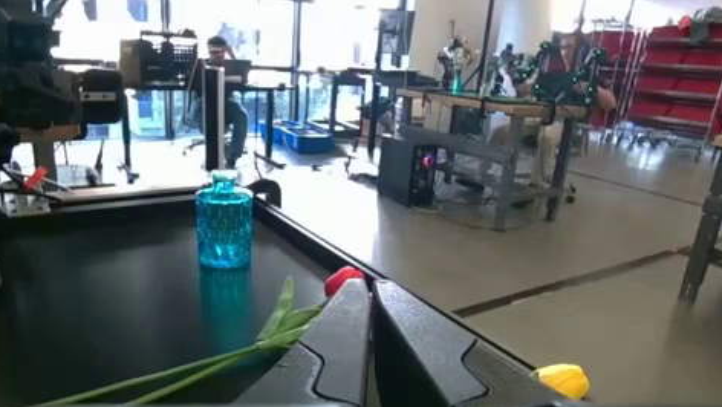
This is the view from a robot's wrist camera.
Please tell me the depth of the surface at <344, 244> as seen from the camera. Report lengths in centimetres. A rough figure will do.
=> about 297 cm
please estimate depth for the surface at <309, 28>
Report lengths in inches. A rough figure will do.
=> about 203 in
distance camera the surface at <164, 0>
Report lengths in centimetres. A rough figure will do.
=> about 443 cm
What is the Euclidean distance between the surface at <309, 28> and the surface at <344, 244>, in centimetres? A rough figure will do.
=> about 302 cm
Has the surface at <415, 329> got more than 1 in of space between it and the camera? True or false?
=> true
